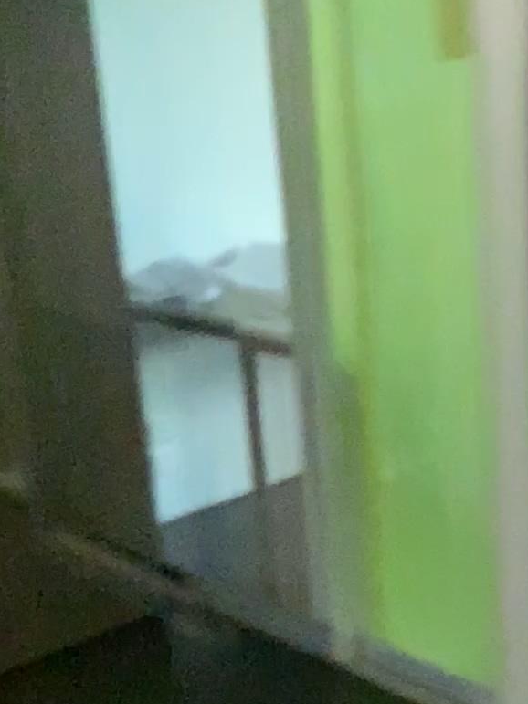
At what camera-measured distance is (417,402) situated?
306 centimetres

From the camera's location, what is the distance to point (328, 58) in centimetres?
307

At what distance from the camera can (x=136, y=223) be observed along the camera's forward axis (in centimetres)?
432

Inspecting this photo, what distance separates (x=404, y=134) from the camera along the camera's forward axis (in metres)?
2.94

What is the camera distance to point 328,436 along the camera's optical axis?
3353 millimetres

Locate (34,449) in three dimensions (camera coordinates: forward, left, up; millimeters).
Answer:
(3492, 541, -232)

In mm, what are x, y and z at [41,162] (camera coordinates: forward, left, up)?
(3393, 502, 426)

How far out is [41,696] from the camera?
3.39m

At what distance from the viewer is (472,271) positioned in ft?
9.04

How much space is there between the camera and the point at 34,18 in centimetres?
334

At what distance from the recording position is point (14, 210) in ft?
11.1
